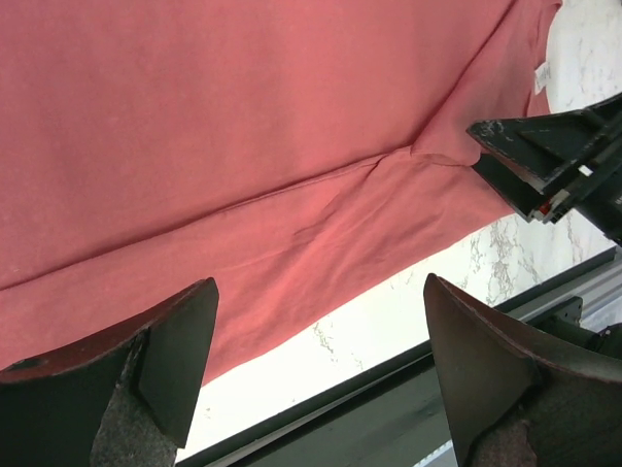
| point 368,104 distance from lens | 327 millimetres |
| camera-nearest of point 510,334 and point 295,79 | Point 510,334 |
| depth of point 581,142 | 293 millimetres |
| distance camera to point 335,460 | 387 millimetres |
| estimated depth of point 326,429 | 375 millimetres |
| point 537,348 depth from viewpoint | 79 millimetres |
